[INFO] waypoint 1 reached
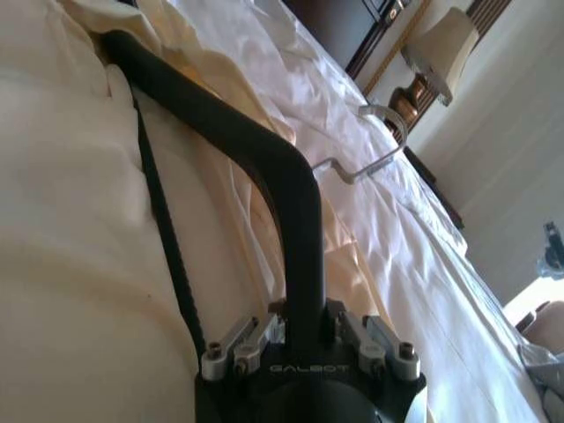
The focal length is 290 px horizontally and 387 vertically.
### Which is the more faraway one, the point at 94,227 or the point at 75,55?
point at 75,55

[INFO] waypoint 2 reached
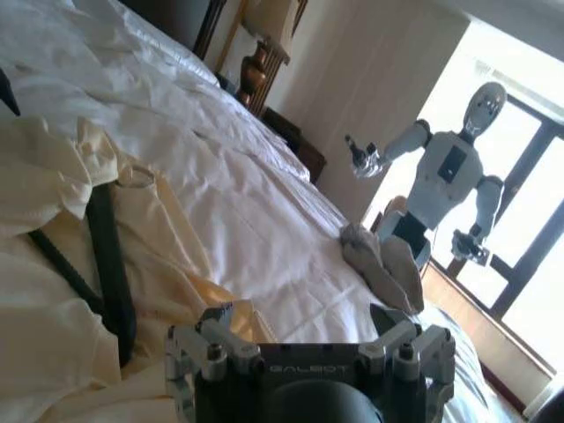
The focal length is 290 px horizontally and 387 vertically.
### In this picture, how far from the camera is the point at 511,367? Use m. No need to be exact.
3.36

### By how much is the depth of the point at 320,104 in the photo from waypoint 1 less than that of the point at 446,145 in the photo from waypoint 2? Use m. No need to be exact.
0.87

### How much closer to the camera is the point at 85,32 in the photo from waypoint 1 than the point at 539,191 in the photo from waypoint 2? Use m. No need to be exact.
3.35

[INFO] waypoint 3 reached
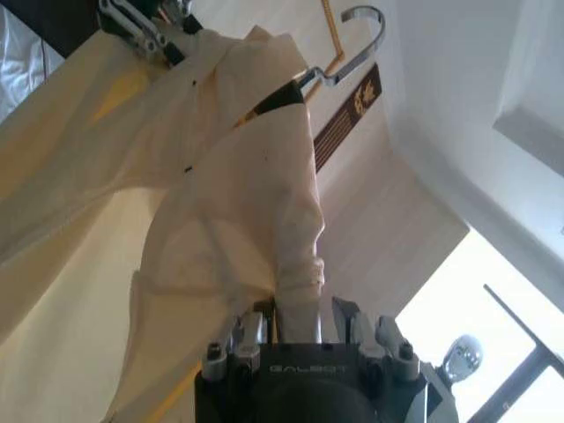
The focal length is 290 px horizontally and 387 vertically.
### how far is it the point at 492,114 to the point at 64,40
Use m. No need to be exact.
2.73

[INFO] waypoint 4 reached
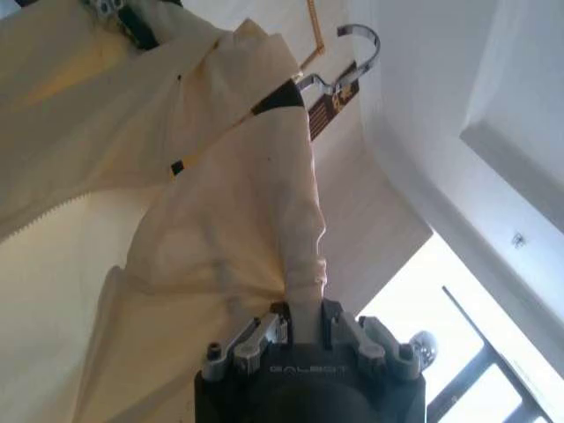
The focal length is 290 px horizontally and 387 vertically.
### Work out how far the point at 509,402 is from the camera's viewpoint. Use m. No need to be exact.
3.56

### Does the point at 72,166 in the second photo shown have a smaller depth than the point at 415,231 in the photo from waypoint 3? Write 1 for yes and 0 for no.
1

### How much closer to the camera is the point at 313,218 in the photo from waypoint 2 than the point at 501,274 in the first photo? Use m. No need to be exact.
1.49

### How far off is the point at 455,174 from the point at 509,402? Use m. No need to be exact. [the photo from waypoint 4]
2.53

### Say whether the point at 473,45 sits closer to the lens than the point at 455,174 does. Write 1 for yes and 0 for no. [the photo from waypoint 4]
1

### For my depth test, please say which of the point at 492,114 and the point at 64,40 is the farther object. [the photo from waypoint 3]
point at 492,114

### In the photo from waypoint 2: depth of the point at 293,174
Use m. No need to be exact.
1.48

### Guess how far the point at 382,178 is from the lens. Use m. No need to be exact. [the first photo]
0.82

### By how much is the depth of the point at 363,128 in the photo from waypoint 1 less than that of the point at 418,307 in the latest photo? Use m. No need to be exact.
3.23

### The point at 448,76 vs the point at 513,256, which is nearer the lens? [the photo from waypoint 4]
point at 448,76

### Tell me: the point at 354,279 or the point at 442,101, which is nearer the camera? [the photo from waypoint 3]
point at 442,101

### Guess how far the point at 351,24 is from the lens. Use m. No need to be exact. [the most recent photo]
2.42

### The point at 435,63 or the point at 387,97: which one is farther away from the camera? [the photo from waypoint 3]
point at 387,97

